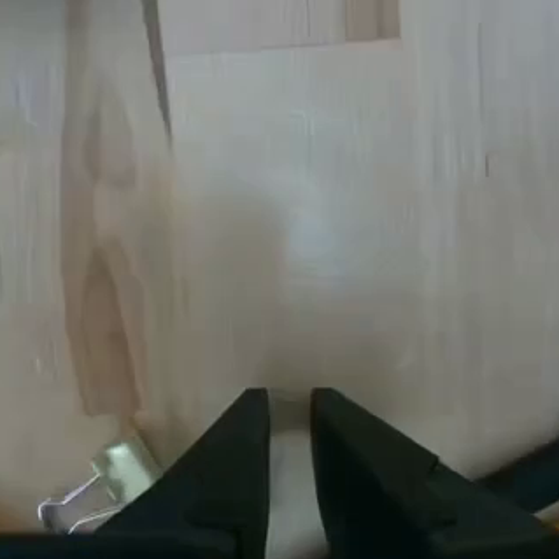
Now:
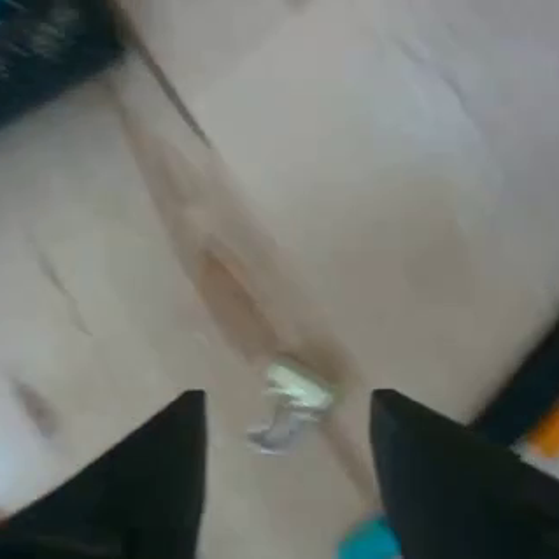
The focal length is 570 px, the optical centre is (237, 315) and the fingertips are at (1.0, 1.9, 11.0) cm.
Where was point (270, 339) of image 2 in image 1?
[131, 397]
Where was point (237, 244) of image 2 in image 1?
[143, 266]
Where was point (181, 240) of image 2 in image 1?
[73, 228]
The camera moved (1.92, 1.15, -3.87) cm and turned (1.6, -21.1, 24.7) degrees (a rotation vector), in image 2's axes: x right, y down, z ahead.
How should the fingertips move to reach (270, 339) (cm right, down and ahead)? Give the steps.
Match in image 1: (131, 397)
Lens distortion: small
Corrected for the turn = (131, 397) rotated by (-1.6, 21.1, -24.7) degrees = (385, 406)
Parallax in x = 385 - 270 = 115 px
Pixels from centre = 385 - 237 = 148 px
Depth = (focal length * move right - pixels from centre * move ahead) / parallax = (570 * 1.92 - 148 * (-3.87)) / 115 = (1094.4 - (-572.76)) / 115 = 1667.16 / 115 = 14.5 cm
Right of the camera = (x - centre x) * depth / focal length = (270 - 237) * 14.5 / 570 = 0.8 cm
Down from the camera = (y - centre y) * depth / focal length = (339 - 315) * 14.5 / 570 = 0.6 cm
Offset = (right, down, depth) - fingertips = (0.8, 0.6, 14.5) - (1.0, 1.9, 11.0) = (-0.2, -1.3, 3.5) cm
Is that point where the fingertips would close? no
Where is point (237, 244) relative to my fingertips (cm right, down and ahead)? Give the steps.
Match in image 1: (143, 266)
Lens distortion: small
Corrected for the turn = (143, 266) rotated by (-1.6, 21.1, -24.7) degrees = (340, 280)
Parallax in x = 340 - 237 = 103 px
Pixels from centre = 340 - 237 = 103 px
Depth = (focal length * move right - pixels from centre * move ahead) / parallax = (570 * 1.92 - 103 * (-3.87)) / 103 = (1094.4 - (-398.61)) / 103 = 1493.01 / 103 = 14.5 cm
Right of the camera = (x - centre x) * depth / focal length = (237 - 237) * 14.5 / 570 = 0.0 cm
Down from the camera = (y - centre y) * depth / focal length = (244 - 315) * 14.5 / 570 = -1.8 cm
Offset = (right, down, depth) - fingertips = (0.0, -1.8, 14.5) - (1.0, 1.9, 11.0) = (-1.0, -3.7, 3.5) cm
Is that point where the fingertips would close? no
